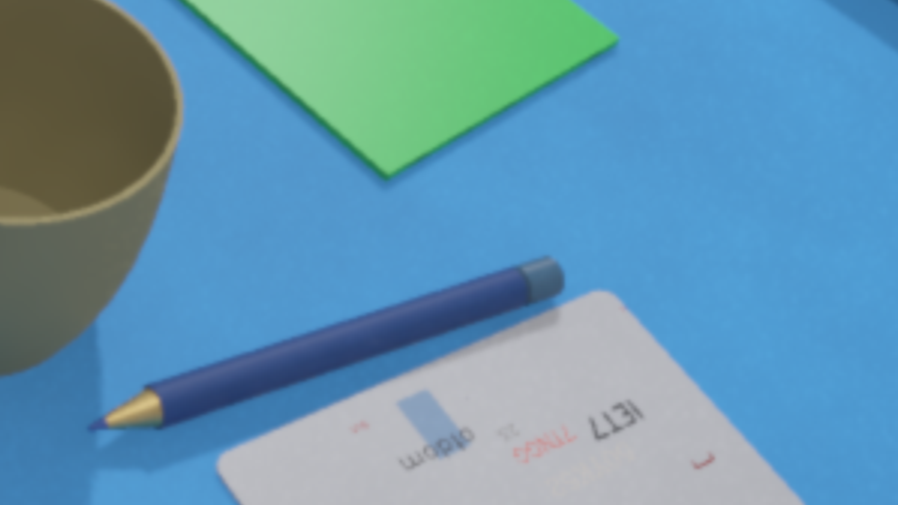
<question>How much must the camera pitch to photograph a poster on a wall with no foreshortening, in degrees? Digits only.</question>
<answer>45</answer>
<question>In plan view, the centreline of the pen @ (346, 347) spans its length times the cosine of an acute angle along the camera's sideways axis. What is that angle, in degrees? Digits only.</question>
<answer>33</answer>
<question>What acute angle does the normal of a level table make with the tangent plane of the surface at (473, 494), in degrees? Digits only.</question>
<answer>90</answer>
